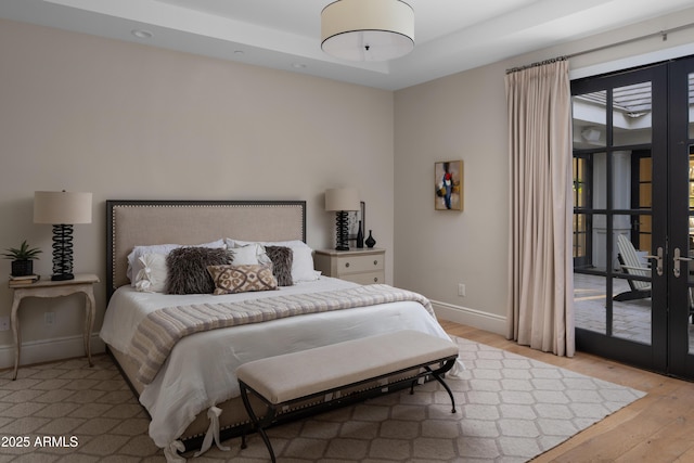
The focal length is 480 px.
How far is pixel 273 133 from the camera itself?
4906mm

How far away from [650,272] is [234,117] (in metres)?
3.79

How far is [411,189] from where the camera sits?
5.59m

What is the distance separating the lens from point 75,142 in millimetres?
3896

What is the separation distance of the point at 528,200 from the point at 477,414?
2.08 m

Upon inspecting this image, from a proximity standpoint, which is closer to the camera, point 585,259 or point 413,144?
point 585,259

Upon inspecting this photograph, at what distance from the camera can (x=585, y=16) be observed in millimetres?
3508

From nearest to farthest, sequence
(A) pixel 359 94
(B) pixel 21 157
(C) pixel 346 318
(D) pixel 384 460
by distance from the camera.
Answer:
(D) pixel 384 460
(C) pixel 346 318
(B) pixel 21 157
(A) pixel 359 94

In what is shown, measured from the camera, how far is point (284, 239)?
4.94 meters

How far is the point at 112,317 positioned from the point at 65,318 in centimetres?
49

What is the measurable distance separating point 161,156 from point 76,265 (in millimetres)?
1146

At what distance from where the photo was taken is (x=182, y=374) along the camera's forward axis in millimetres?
2434

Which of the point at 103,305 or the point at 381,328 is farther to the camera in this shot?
the point at 103,305

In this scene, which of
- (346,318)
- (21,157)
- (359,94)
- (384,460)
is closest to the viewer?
(384,460)

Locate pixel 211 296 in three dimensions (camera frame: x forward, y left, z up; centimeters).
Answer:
(359, 101, -49)

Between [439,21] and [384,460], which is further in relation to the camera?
[439,21]

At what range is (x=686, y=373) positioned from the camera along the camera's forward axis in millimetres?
3400

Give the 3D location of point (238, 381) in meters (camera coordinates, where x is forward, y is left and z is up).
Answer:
(2.51, 0.57, -0.78)

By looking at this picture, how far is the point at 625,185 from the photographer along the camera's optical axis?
373 cm

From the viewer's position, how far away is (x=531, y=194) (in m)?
4.19

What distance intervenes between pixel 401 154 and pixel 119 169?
121 inches

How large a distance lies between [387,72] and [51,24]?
3023 millimetres

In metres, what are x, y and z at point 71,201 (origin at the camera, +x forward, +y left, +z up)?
(3.51, 2.01, 0.22)
